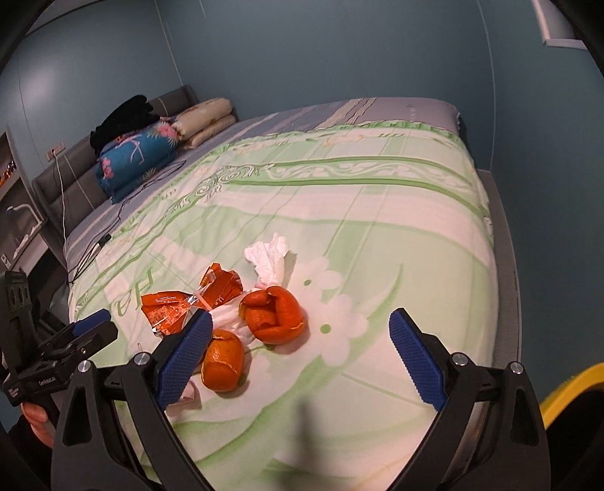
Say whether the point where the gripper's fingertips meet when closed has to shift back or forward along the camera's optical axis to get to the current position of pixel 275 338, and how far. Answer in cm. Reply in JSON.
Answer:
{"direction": "forward", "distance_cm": 5.6}

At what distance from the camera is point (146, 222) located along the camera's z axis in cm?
58.3

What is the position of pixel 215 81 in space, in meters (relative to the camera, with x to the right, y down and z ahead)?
(-0.814, -1.549, 1.673)

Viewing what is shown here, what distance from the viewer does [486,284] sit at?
197mm

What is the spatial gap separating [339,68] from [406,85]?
1.507 feet

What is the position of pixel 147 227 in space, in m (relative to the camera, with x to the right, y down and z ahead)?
(-0.438, -0.052, 0.552)

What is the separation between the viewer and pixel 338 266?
24.9 centimetres

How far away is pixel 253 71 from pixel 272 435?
209.5 centimetres

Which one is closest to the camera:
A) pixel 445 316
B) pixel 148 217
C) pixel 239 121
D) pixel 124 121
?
pixel 445 316

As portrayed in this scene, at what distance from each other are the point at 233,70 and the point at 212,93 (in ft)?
1.306

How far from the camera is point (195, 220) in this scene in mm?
475

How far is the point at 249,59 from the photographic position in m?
1.398

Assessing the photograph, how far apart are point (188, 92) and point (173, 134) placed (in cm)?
100.4

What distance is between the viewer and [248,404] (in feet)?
0.525

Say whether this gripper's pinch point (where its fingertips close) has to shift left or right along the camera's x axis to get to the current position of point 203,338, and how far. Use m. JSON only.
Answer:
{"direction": "left", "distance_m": 0.050}

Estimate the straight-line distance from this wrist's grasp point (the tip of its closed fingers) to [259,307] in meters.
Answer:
0.090

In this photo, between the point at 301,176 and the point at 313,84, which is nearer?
the point at 301,176

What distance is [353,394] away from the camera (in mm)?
144

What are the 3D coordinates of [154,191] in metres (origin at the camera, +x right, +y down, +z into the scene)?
(-0.729, -0.270, 0.966)

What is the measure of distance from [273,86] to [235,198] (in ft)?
5.103

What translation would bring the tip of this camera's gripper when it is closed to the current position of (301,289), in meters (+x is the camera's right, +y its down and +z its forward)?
(-0.002, 0.010, 0.115)

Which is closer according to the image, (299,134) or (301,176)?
(301,176)

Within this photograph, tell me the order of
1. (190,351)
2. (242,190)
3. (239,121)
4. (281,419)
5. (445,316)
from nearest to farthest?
(190,351)
(281,419)
(445,316)
(242,190)
(239,121)

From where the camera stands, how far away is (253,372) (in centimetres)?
18.6

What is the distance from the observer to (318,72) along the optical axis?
1.291 metres

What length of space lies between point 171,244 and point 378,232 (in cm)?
39.8

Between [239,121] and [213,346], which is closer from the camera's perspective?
[213,346]
